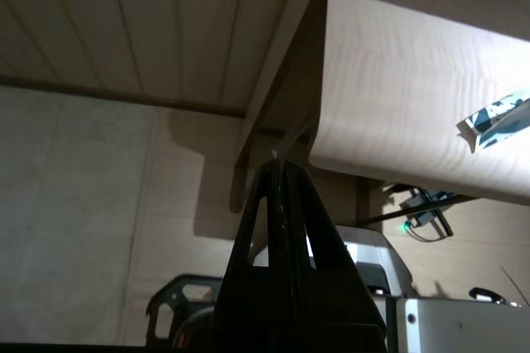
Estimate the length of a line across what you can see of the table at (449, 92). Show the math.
Physical size ≈ 20.1 cm
Edge pixels: (433, 186), (461, 24)
Apparent size = √((461 - 433)² + (186 - 24)²) = 164 px
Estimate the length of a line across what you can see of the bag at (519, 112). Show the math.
Physical size ≈ 4.2 cm
Edge pixels: (511, 94), (527, 127)
Apparent size = √((527 - 511)² + (127 - 94)²) = 37 px
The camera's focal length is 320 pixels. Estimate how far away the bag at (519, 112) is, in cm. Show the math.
Distance = focal length · physical size / apparent size = 320 · 4.2 / 37 = 36.3 cm
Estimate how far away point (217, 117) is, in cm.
112.4
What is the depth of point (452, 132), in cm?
35.0
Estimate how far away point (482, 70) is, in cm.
37.5
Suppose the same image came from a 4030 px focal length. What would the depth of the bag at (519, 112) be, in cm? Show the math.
Distance = focal length · physical size / apparent size = 4030 · 4.2 / 37 = 457.5 cm
